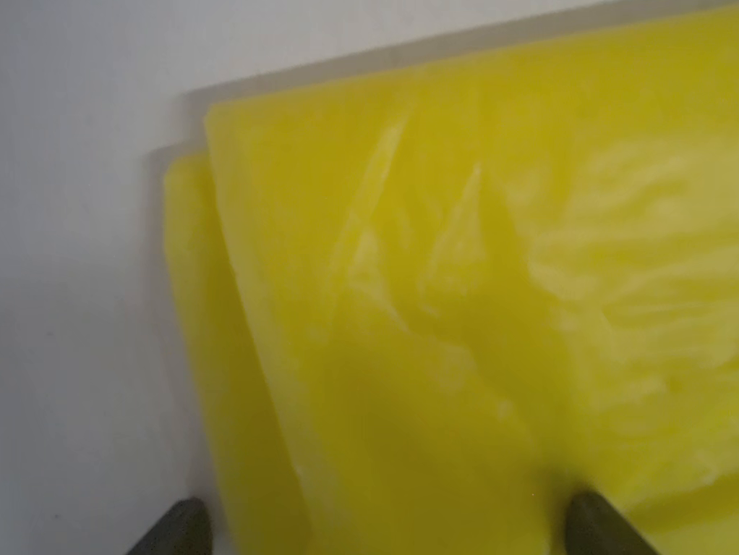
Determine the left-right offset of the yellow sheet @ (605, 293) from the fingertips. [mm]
Best guess: 43 millimetres right.
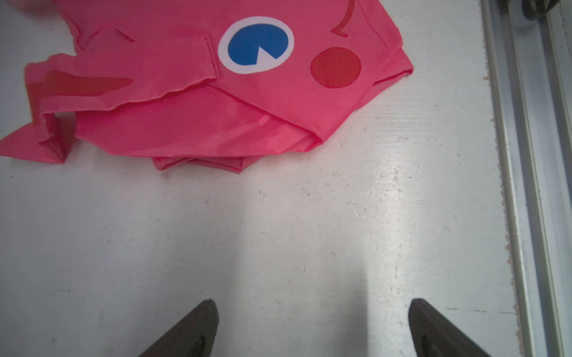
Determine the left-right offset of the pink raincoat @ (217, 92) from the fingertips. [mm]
Best guess: 55 millimetres left.
